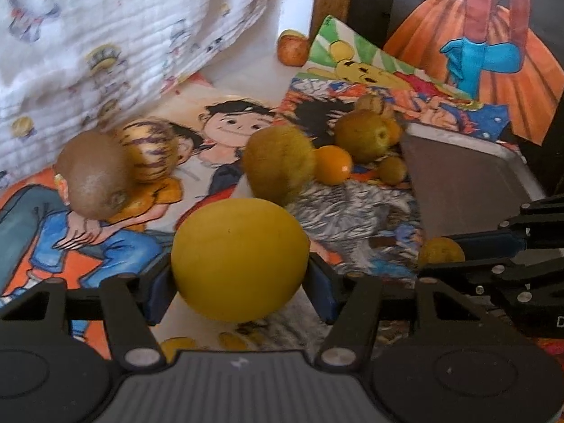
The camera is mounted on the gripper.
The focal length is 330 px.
Given the location of the small fruit at (334, 164), what camera-frame translation (left/right, up/down, forward/back) would bring the striped fruit at (148, 139) to it?
Right 14.2 cm, down 1.5 cm, forward 4.3 cm.

Looking at the picture, is the large yellow round fruit at (238, 257) down or up from the small fruit at (334, 164)? Just say which.
Down.

With the large yellow round fruit at (238, 257) as the goal, is the required motion of the striped fruit at (148, 139) to the left or to the right in the image?
Right.

which direction in depth does the large yellow round fruit at (238, 257) travel to get to the striped fruit at (148, 139): farther from the camera or closer to it?
Farther.

If the fingers spread to 3 cm, is the large yellow round fruit at (238, 257) narrow enough for them?
No.

